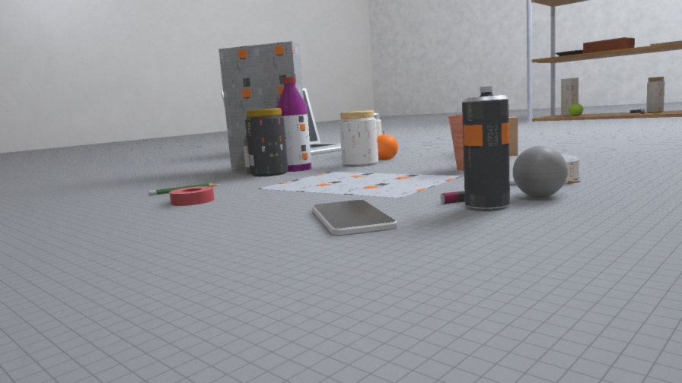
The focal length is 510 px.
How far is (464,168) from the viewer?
615 millimetres

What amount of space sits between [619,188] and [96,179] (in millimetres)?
1113

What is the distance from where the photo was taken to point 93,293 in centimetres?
40.8

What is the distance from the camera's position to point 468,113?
1.941 feet

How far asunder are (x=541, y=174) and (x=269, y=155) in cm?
58.4

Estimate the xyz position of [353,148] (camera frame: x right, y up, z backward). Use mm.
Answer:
(27, 94, -1110)

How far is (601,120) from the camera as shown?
2131 millimetres

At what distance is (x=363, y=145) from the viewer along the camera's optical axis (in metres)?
1.107

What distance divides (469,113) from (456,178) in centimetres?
28.0

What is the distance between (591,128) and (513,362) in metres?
1.680

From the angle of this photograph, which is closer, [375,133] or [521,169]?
[521,169]

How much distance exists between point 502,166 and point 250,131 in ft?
1.972

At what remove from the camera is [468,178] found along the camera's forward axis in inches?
23.91

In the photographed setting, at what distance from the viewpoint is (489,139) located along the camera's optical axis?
0.583 meters

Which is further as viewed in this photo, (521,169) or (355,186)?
(355,186)

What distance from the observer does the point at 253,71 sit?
1.171m

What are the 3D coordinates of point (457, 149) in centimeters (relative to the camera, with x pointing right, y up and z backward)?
(21.7, 7.9, -95.2)

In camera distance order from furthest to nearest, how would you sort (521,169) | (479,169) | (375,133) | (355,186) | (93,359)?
(375,133)
(355,186)
(521,169)
(479,169)
(93,359)

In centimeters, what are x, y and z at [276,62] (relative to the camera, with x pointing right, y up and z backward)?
(-14.6, 29.3, -115.5)

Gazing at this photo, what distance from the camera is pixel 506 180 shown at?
598 millimetres

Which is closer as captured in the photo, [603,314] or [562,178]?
[603,314]

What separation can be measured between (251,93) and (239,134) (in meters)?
0.102

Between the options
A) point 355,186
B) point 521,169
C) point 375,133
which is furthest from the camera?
point 375,133
